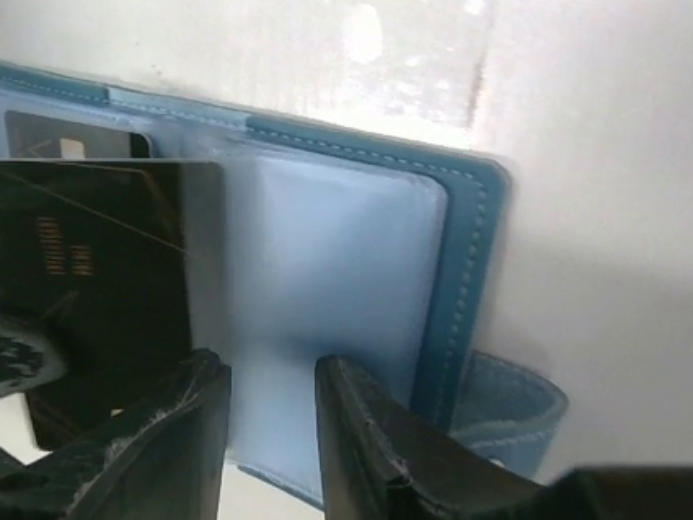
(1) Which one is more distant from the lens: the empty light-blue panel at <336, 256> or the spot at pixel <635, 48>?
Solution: empty light-blue panel at <336, 256>
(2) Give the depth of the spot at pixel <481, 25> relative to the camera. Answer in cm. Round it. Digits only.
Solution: 12
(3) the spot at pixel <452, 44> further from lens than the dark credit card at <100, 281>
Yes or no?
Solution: No.
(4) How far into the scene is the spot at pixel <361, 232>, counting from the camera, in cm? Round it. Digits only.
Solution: 14
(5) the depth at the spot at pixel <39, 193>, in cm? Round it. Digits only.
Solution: 13
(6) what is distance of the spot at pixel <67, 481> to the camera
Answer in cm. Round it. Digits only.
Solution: 7
